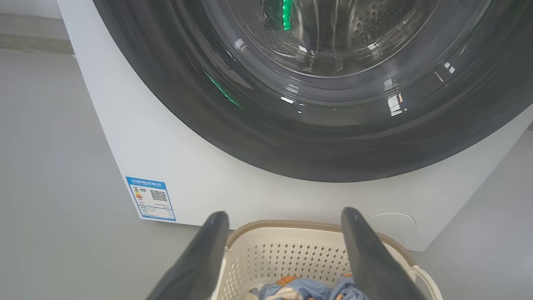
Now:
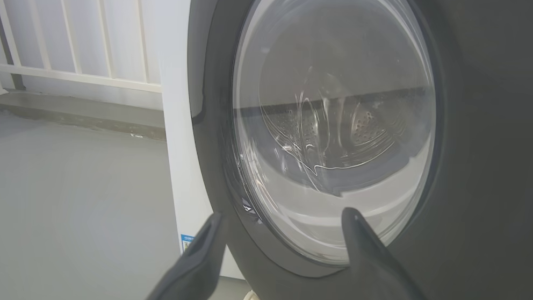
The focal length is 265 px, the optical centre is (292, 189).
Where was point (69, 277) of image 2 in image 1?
out of view
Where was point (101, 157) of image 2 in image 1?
[36, 85]
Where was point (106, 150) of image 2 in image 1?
[42, 76]
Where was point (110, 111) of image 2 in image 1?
[44, 26]
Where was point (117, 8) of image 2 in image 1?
out of view
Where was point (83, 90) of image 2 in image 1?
[6, 1]
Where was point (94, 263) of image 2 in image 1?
[29, 217]
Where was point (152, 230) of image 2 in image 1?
[103, 173]
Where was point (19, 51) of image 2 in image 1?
out of view
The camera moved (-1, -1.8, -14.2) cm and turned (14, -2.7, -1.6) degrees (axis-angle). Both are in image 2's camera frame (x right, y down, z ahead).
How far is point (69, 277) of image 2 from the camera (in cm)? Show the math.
Match in image 1: out of view, so can't triangulate
Estimated depth: about 60.8 cm
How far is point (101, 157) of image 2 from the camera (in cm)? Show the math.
Match in image 1: (36, 85)
Lens distortion: too large to triangulate
Estimated depth: about 110.9 cm
